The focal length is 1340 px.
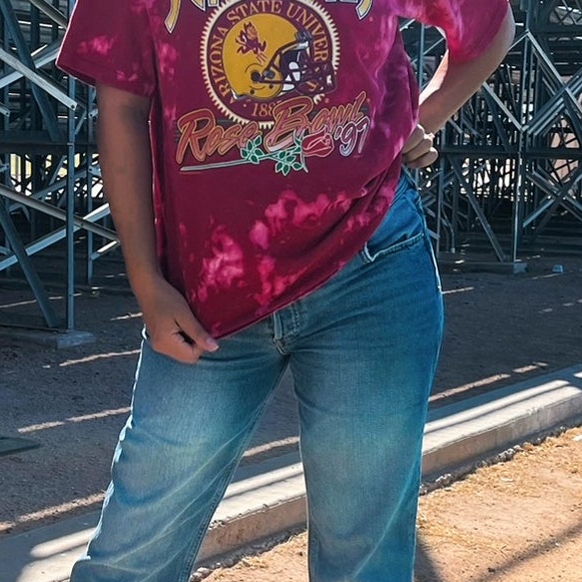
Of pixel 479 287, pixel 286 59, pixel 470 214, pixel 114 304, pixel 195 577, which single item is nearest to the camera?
pixel 286 59

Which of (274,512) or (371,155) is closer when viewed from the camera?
(371,155)

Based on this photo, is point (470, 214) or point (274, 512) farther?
point (470, 214)

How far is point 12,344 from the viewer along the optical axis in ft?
25.2

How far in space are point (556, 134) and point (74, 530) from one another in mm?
22146

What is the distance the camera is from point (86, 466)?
16.5ft

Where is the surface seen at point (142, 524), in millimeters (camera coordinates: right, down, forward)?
(-253, 397, 2269)

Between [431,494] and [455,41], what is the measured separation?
9.76ft

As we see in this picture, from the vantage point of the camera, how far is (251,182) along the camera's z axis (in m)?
2.10

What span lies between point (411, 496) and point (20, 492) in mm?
2585

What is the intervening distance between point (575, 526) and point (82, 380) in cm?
288

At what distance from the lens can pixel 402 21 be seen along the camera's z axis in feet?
7.53

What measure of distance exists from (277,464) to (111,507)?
8.81 feet

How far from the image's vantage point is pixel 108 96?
2163 millimetres

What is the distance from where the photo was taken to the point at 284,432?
5692 mm

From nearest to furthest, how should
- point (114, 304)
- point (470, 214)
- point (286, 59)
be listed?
1. point (286, 59)
2. point (114, 304)
3. point (470, 214)

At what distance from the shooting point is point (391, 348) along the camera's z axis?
2.20m

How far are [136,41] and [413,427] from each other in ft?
2.56

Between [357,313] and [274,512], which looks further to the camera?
[274,512]

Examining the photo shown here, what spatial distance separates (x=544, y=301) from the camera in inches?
439

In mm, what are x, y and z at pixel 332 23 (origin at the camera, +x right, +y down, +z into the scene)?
(64, -417, 2086)

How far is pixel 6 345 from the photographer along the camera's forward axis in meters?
7.65

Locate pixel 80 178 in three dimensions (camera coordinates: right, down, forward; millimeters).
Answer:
(-2104, -1122, 13274)
